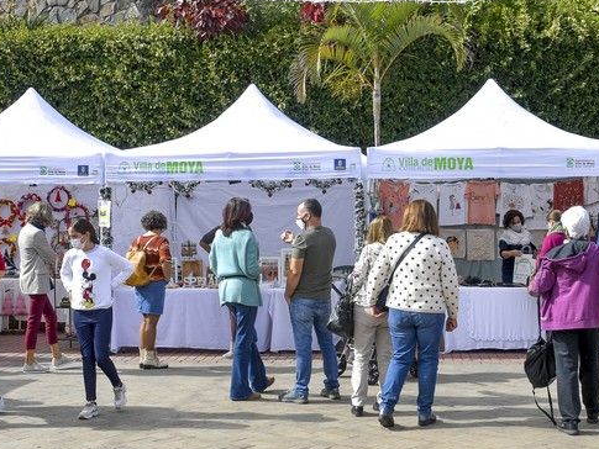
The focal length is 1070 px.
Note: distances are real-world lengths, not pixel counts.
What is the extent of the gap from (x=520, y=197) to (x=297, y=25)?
6331mm

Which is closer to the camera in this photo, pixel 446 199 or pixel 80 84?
pixel 446 199

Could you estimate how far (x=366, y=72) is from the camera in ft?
60.3

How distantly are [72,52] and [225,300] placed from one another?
39.7ft

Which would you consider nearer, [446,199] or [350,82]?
[446,199]

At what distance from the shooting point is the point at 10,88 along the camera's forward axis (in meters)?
20.2

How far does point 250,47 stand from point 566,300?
12.4 metres

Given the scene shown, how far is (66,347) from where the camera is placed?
42.3ft

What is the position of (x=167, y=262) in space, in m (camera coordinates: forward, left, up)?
(11.07, 1.37, -0.39)

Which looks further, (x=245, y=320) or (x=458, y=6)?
(x=458, y=6)

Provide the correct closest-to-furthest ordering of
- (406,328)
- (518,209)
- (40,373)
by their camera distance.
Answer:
(406,328) < (40,373) < (518,209)

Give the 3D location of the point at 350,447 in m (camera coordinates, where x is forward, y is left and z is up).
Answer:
(7.29, -0.35, -1.53)

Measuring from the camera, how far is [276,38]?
1921cm

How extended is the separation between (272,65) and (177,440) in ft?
41.0

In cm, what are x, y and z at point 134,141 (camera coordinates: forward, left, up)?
(1965, 303, 152)

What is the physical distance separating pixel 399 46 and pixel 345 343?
8.39 meters

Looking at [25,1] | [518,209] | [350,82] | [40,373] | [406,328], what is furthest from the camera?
[25,1]

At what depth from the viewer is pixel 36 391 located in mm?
9670

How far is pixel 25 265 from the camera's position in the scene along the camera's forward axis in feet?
35.3

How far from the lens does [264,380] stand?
943 cm

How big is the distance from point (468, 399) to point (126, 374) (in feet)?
11.8

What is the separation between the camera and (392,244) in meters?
8.01

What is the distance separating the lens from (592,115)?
18.4 m
